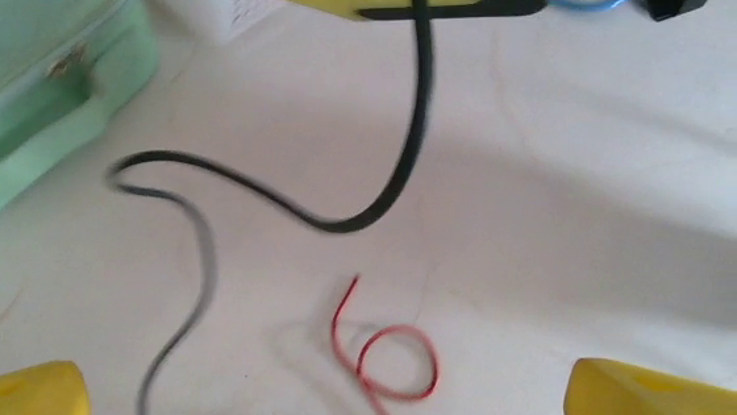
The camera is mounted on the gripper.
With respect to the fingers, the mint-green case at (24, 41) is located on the left.
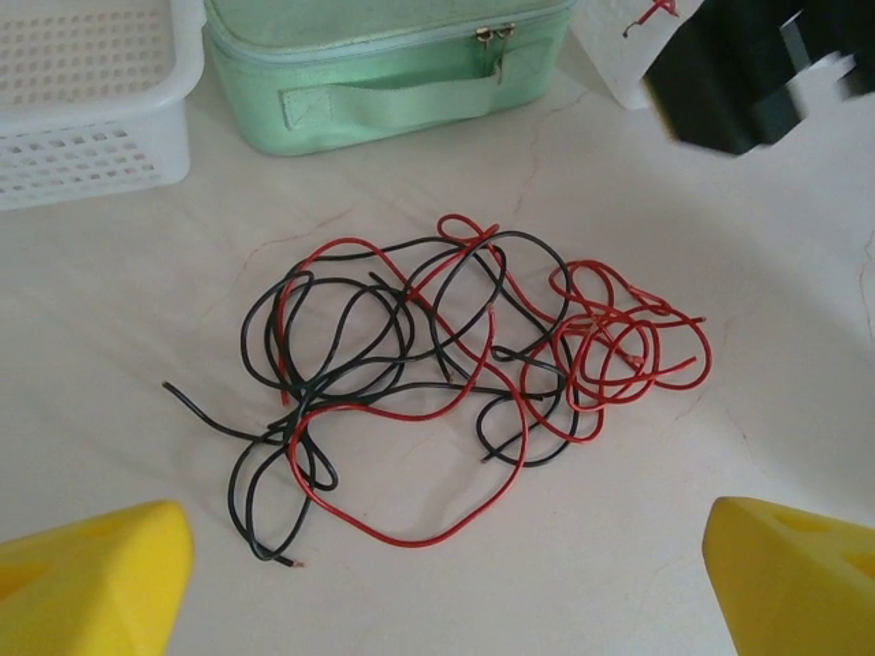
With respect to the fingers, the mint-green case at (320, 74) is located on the left.
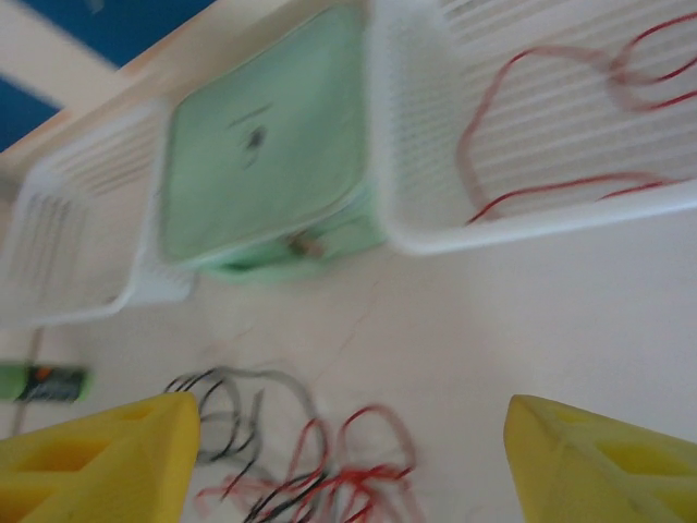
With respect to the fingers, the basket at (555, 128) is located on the right.
